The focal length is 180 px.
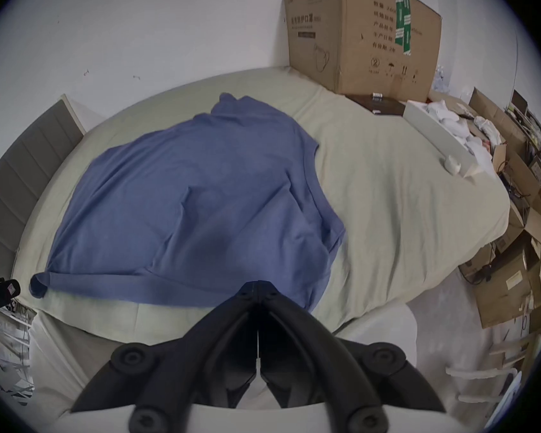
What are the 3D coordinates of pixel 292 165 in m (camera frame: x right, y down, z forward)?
(0.038, -0.084, 0.294)

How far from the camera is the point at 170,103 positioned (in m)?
0.586

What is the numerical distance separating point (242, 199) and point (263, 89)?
52.1 centimetres

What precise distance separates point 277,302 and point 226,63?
45.85 inches

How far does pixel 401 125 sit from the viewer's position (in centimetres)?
38.3

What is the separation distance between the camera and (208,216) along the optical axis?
24.1 cm

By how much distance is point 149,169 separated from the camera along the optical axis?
0.325 meters

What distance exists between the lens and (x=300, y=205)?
0.815 feet

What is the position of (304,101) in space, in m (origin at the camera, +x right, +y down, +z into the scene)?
(0.106, -0.337, 0.459)

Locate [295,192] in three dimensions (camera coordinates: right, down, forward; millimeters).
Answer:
(37, -35, 262)

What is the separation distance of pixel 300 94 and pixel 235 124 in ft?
0.943

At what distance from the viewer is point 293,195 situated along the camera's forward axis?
25.8cm

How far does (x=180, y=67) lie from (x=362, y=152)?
106.6cm

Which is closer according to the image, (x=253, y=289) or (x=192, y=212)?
(x=253, y=289)

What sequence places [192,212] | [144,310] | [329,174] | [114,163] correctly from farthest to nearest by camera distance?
[114,163], [329,174], [192,212], [144,310]

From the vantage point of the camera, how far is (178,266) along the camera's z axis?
20.2 centimetres

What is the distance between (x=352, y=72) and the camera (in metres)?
0.444

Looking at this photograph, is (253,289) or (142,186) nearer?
(253,289)

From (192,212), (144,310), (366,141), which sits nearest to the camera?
(144,310)

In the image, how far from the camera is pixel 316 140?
336mm

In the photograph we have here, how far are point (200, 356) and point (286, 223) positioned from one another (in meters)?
0.191

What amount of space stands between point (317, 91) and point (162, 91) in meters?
0.914

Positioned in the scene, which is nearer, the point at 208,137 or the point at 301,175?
the point at 301,175
